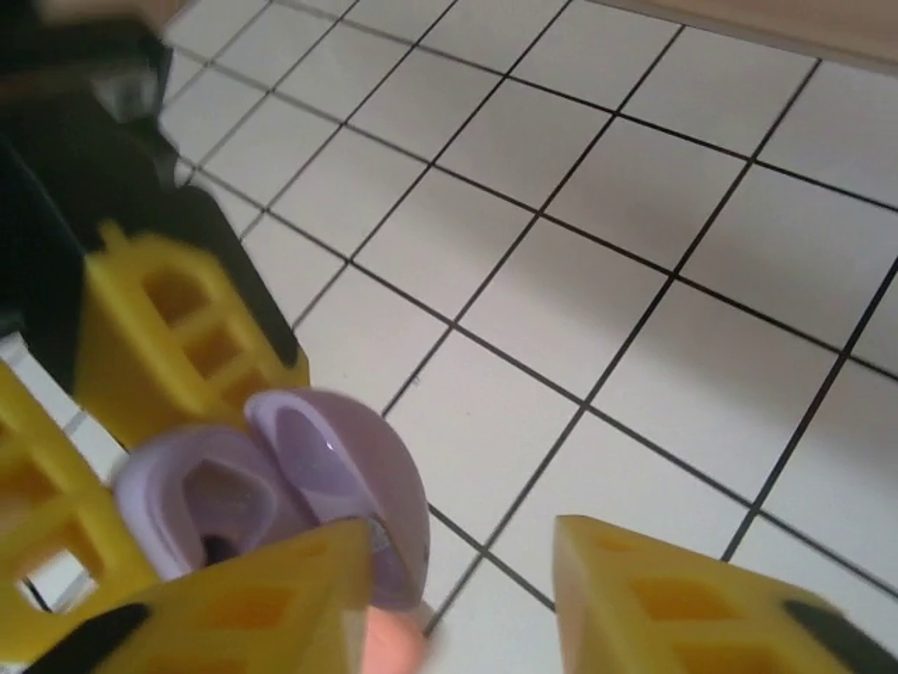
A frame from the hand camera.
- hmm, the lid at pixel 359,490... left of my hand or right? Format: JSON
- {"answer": "left"}
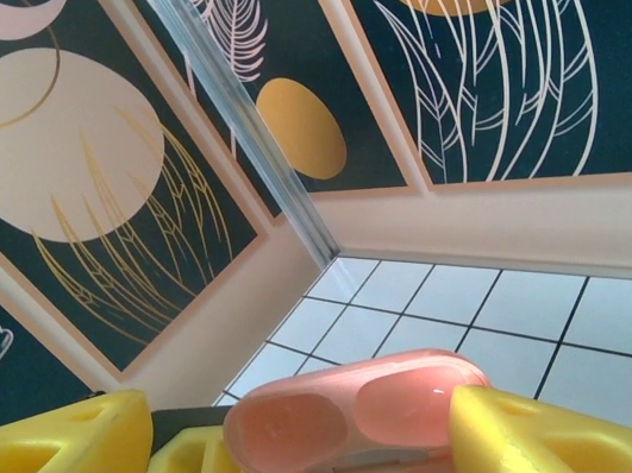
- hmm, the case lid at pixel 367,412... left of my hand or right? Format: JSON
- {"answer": "right"}
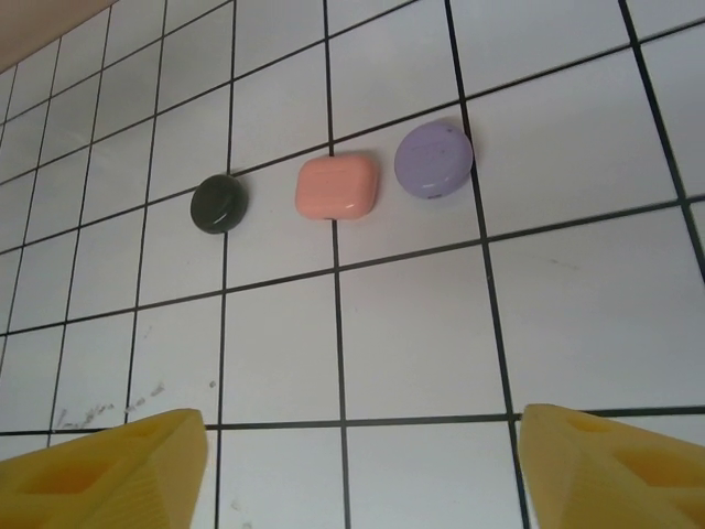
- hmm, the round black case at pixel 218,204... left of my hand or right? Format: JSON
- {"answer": "left"}
